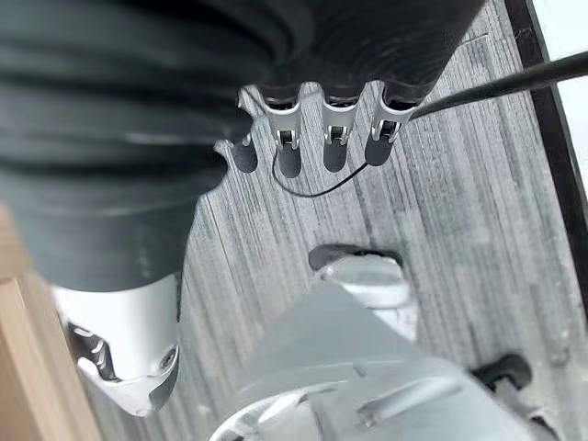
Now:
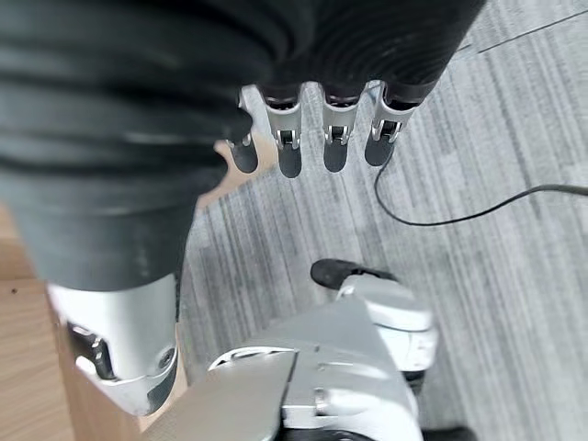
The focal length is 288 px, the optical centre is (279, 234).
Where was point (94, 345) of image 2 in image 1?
on the gripper
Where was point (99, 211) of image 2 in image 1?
on the gripper
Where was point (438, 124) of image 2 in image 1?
hidden
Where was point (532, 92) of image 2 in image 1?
hidden
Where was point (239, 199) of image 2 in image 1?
hidden
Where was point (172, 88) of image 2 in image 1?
on the gripper
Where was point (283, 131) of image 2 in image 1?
on the gripper
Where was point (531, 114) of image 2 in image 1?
hidden
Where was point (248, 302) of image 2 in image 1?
hidden
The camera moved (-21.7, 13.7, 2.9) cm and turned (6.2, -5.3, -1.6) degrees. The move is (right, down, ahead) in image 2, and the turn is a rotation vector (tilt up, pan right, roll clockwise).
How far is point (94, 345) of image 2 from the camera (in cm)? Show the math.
Match in image 1: it moves with the camera, so can't triangulate
Depth by eye ~ 6.7 cm
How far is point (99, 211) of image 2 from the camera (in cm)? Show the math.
Match in image 1: it moves with the camera, so can't triangulate
Depth by eye ~ 5.1 cm
